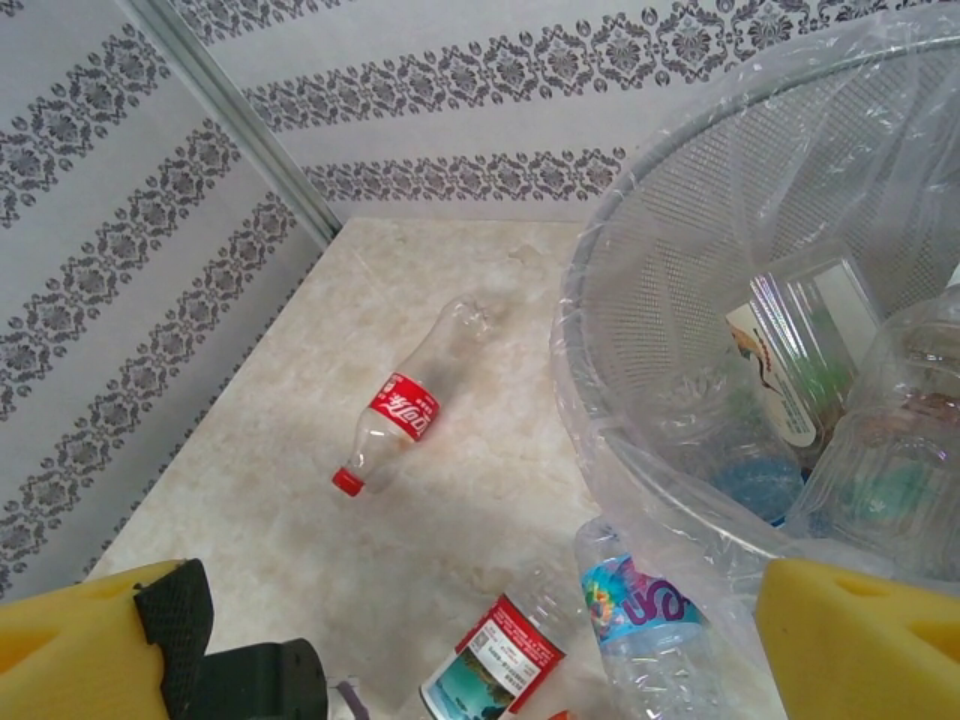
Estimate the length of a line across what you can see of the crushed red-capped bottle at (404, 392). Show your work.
True size: about 6.5 cm
Endpoints: (387, 379), (437, 417)
Size in the image = sqrt((437 - 387)^2 + (417 - 379)^2) = 63 px
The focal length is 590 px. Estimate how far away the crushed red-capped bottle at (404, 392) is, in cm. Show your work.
Depth = focal length * true size / size in the image = 590 * 6.5 / 63 = 60.9 cm
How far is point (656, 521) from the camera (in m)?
0.196
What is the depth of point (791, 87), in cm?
29.3
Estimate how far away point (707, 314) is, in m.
0.362
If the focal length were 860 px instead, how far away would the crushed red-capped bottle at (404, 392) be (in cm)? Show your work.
Depth = focal length * true size / size in the image = 860 * 6.5 / 63 = 88.7 cm
